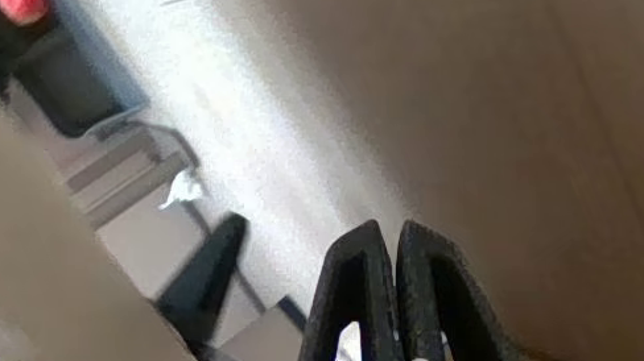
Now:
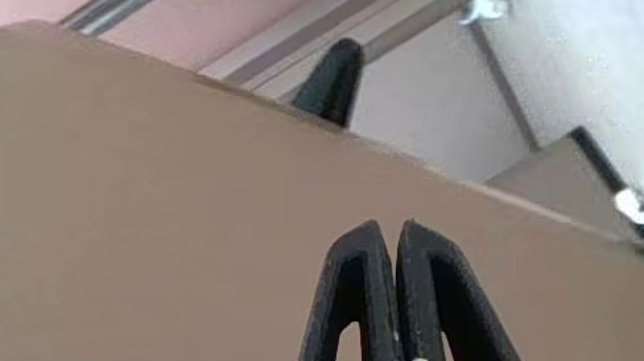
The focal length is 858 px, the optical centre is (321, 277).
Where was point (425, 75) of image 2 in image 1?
[149, 259]
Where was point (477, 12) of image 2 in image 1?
[175, 192]
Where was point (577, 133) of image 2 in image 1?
[284, 302]
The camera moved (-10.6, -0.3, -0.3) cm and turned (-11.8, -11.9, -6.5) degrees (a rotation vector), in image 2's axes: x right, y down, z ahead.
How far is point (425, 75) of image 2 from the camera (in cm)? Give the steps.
Same point in image 1: (149, 259)
Lens distortion: small
Without the rotation = (149, 259) rotated by (11.8, 11.9, 6.5) degrees = (341, 71)
Parallax in x = 341 - 425 = -84 px
Pixels from centre = 341 - 321 = 20 px
Depth = (focal length × move right - pixels from centre × move ahead) / parallax = (858 × (-10.6) - 20 × (-0.3)) / (-84) = (-9094.8 - (-6)) / (-84) = -9088.8 / (-84) = 108.2 cm
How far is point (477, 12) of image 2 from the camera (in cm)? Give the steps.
Same point in image 1: (175, 192)
Lens distortion: small
Without the rotation = (175, 192) rotated by (11.8, 11.9, 6.5) degrees = (374, 3)
Parallax in x = 374 - 477 = -103 px
Pixels from centre = 374 - 321 = 53 px
Depth = (focal length × move right - pixels from centre × move ahead) / parallax = (858 × (-10.6) - 53 × (-0.3)) / (-103) = (-9094.8 - (-15.9)) / (-103) = -9078.9 / (-103) = 88.1 cm
